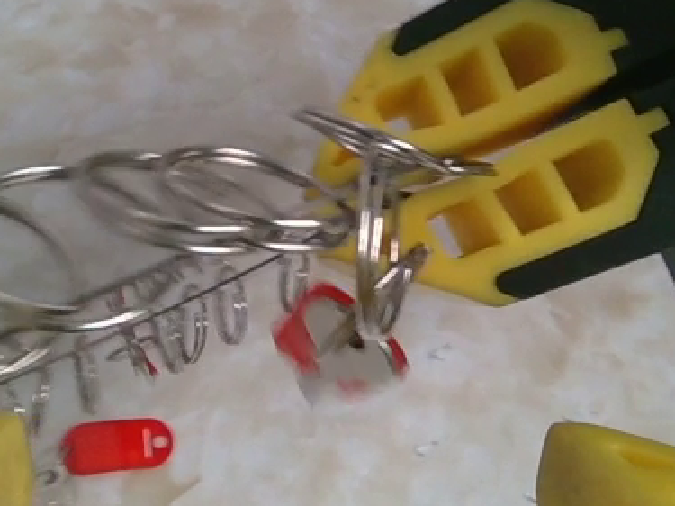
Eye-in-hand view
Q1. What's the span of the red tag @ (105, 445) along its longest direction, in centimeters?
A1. 4.6 cm

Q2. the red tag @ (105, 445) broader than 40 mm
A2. nope

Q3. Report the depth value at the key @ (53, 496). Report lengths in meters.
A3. 0.292 m

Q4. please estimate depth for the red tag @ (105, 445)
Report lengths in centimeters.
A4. 30.1 cm

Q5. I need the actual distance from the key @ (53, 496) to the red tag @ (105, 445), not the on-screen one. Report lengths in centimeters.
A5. 2.8 cm

